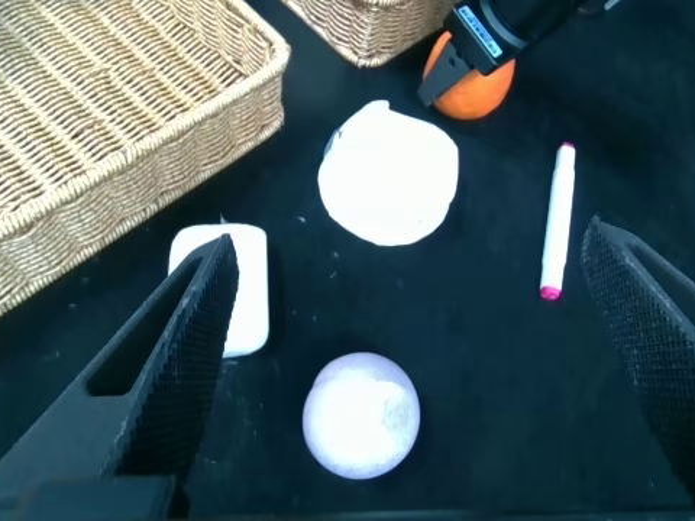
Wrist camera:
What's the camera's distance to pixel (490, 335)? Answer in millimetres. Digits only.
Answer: 327
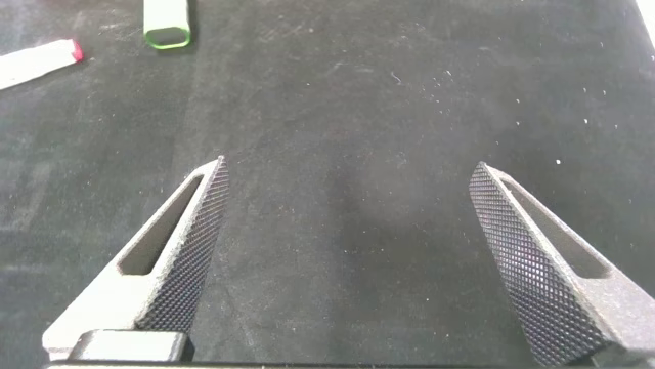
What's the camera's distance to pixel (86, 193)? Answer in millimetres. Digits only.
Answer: 214
